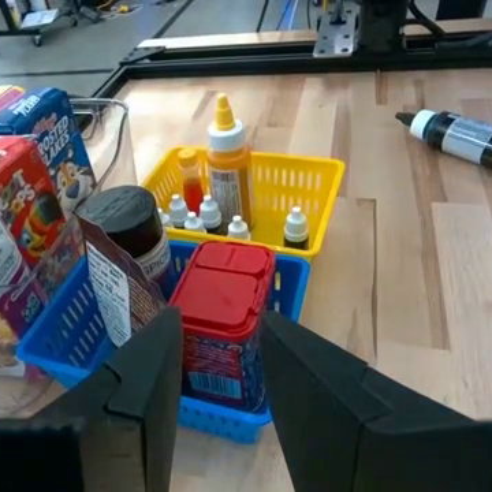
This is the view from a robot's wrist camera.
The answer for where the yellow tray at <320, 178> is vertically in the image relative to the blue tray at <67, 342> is up.
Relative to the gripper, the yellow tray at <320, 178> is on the right.
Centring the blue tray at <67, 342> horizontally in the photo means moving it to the right.
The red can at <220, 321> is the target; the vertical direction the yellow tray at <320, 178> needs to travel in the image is down.
